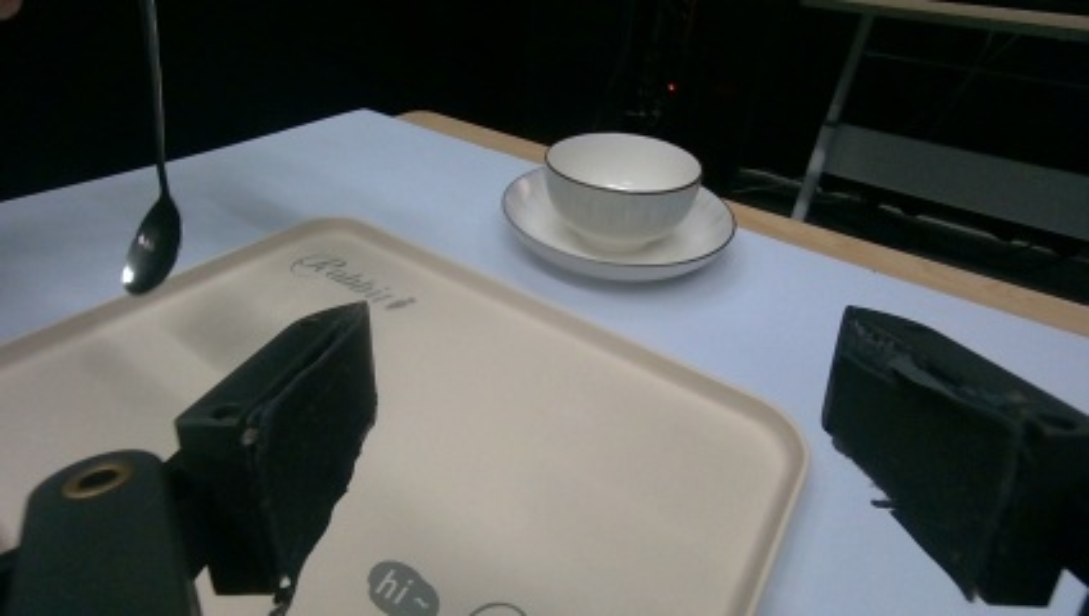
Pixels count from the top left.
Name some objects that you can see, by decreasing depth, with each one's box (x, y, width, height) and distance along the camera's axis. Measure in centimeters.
- white saucer: [503, 167, 234, 115], 43.3 cm
- white bowl: [544, 133, 157, 119], 36.3 cm
- beige plastic tray: [0, 221, 806, 395], 27.1 cm

